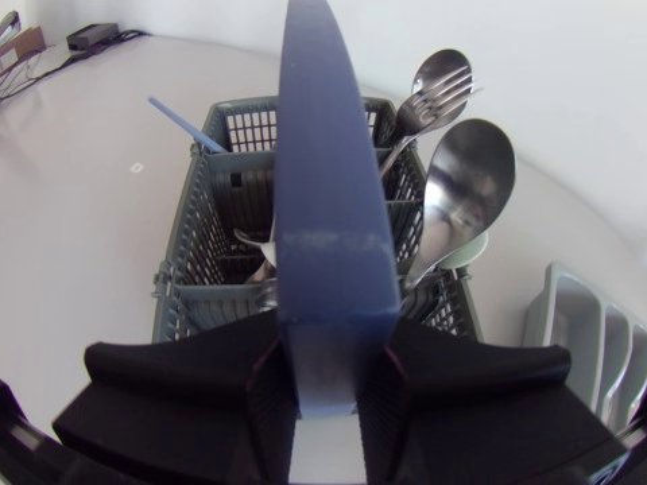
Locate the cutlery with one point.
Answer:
(467,177)

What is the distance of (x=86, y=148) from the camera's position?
0.34 metres

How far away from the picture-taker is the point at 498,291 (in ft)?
0.94

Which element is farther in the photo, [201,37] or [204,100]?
[201,37]

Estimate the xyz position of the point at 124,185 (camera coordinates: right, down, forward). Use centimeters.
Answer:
(-24.3, -6.6, 31.2)

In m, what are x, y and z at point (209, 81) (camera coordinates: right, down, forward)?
(-0.206, -0.284, 0.466)

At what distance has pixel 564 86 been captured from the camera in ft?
1.06

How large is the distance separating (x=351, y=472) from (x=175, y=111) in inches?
19.87

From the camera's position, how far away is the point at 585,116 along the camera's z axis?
0.33m

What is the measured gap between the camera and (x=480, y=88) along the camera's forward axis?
408 millimetres

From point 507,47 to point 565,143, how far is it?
19.2cm

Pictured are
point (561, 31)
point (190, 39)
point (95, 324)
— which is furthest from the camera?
point (190, 39)

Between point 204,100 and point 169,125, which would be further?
point 204,100

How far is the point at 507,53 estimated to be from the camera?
0.34 m

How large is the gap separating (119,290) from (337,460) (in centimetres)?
24.0

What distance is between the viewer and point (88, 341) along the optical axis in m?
0.21

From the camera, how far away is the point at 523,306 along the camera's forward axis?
279 millimetres

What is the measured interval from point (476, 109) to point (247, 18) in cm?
49.7
